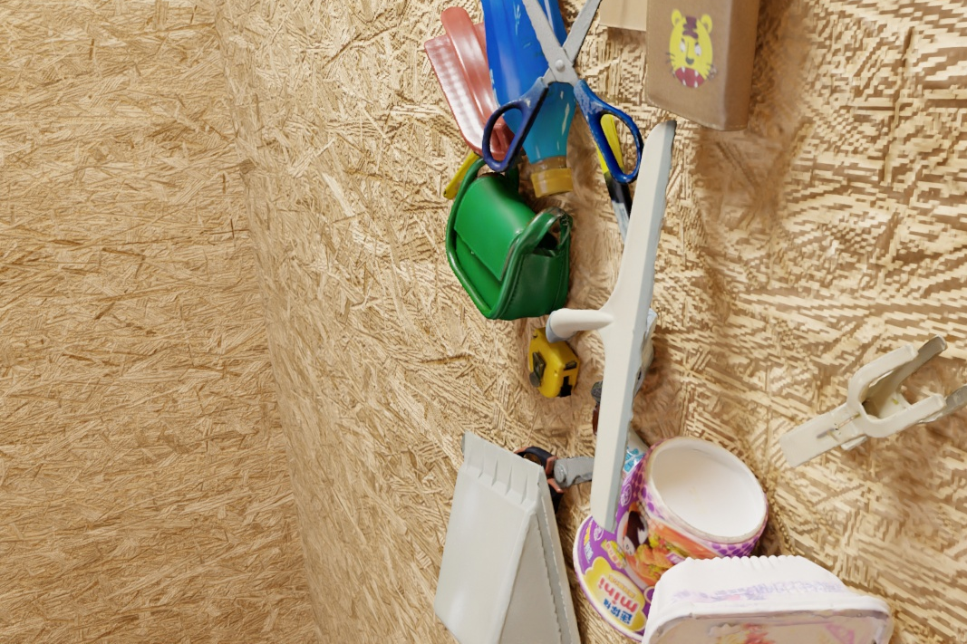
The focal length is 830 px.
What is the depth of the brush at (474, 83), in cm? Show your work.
Edge pixels: (454, 7), (496, 159)
True size across the line of sight ~ 13.2 cm
Apparent size = sqrt((496 - 454)**2 + (159 - 7)**2) = 158 px
Distance = focal length * true size / apparent size = 830 * 13.2 / 158 = 69.3 cm
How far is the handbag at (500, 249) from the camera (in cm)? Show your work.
Edge pixels: (513, 167), (513, 320)
True size across the line of sight ~ 13.3 cm
Apparent size = 320 - 167 = 153 px
Distance = focal length * true size / apparent size = 830 * 13.3 / 153 = 72.2 cm
